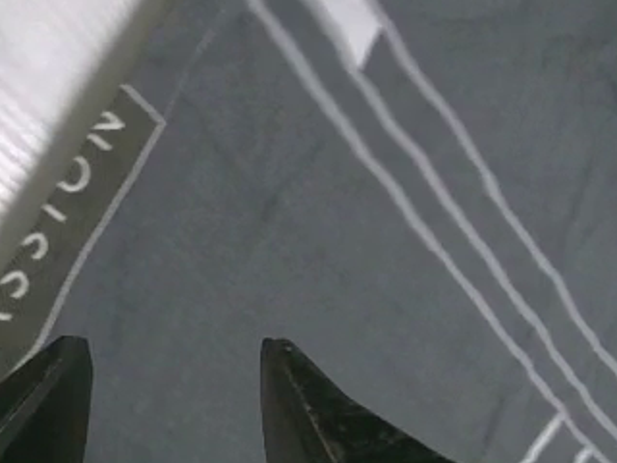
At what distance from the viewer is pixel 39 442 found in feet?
0.33

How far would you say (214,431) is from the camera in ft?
0.83

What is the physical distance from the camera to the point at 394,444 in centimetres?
9.1

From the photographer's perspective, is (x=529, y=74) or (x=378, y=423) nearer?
(x=378, y=423)

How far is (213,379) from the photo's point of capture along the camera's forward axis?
0.25 m

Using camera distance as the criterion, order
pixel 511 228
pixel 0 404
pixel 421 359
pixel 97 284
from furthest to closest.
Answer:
pixel 511 228 > pixel 421 359 > pixel 97 284 > pixel 0 404

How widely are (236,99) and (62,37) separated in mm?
65

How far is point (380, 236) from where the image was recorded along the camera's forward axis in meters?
0.32

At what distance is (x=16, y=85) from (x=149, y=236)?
0.195 feet

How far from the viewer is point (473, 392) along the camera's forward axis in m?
0.38

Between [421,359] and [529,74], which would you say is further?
[529,74]

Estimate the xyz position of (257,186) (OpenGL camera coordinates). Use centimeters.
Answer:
(-1.8, 1.6, -26.5)

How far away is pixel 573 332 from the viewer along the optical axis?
0.46 m

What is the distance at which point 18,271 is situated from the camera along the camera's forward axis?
0.20 m

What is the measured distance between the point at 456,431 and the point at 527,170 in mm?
137

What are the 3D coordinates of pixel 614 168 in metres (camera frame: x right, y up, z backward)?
(0.178, 0.036, -0.476)

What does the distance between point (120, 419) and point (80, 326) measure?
0.03m

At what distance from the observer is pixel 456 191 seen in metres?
0.36

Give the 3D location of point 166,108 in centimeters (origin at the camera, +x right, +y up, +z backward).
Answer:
(-4.4, 3.8, -23.4)

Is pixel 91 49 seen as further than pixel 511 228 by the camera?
No

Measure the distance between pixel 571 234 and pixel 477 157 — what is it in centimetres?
10.6

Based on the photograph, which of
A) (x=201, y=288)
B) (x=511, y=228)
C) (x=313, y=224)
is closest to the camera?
(x=201, y=288)

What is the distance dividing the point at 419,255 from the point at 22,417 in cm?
26.1
